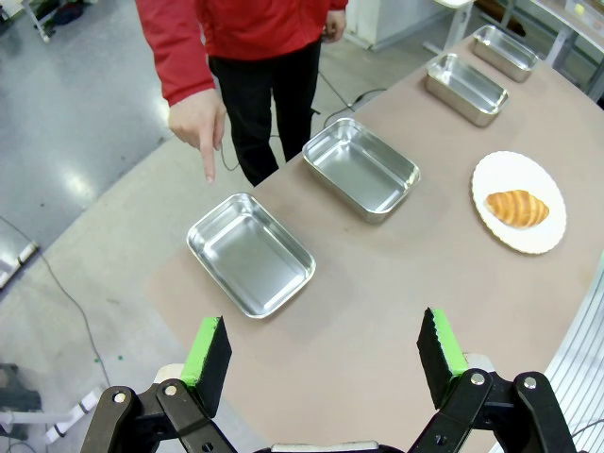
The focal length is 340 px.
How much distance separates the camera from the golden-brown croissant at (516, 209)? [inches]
About 20.7 in
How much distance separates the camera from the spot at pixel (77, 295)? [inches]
About 58.0 in
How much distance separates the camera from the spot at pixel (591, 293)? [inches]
About 23.4 in
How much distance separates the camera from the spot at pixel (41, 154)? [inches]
About 74.3 in
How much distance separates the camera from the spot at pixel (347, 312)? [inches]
About 20.0 in
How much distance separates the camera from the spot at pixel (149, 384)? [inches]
About 50.5 in
